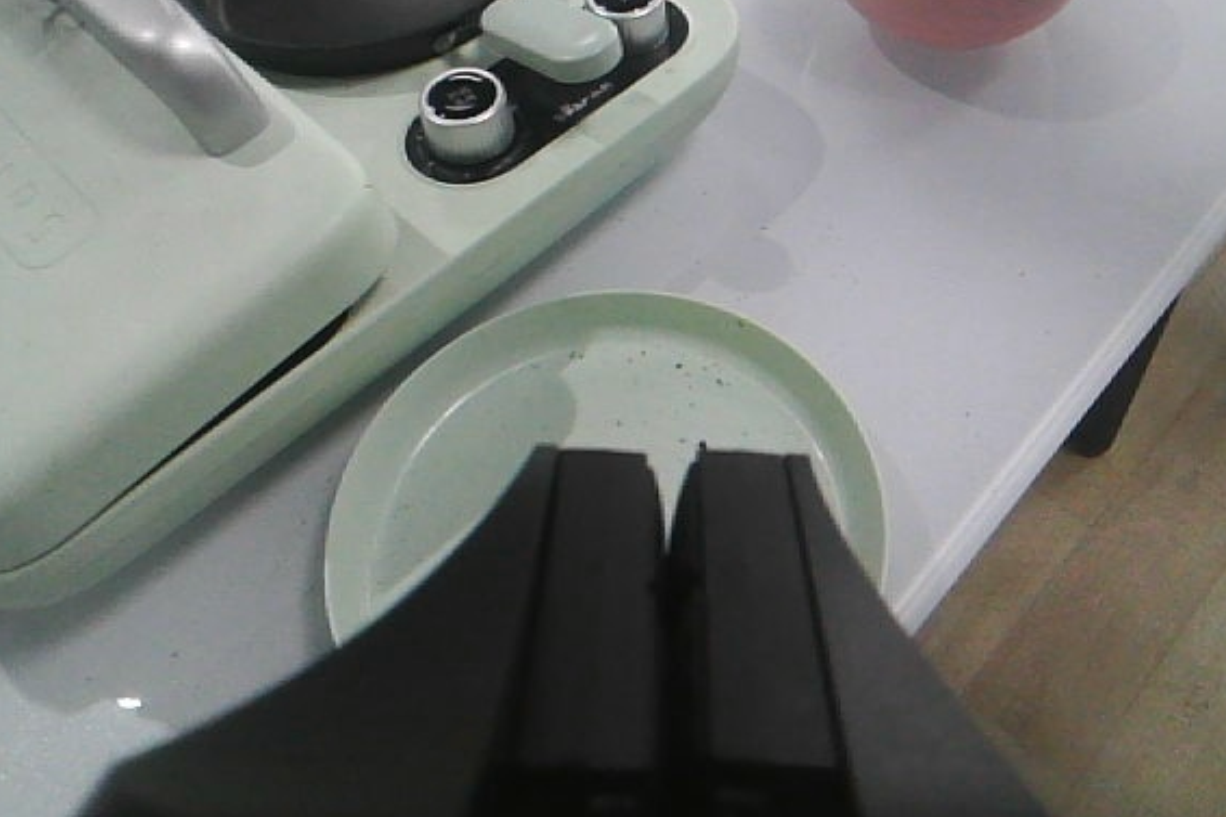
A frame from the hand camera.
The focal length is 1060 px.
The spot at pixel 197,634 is 0.0 cm above the table.
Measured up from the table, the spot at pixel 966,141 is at 0.0 cm.
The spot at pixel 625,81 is 5.9 cm above the table.
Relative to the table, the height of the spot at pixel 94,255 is 10.2 cm.
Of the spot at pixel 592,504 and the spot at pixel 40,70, the spot at pixel 592,504 is higher.
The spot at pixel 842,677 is 26.7 cm above the table.
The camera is 34.7 cm above the table.
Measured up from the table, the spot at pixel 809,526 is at 25.3 cm.
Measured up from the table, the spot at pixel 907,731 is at 27.0 cm.
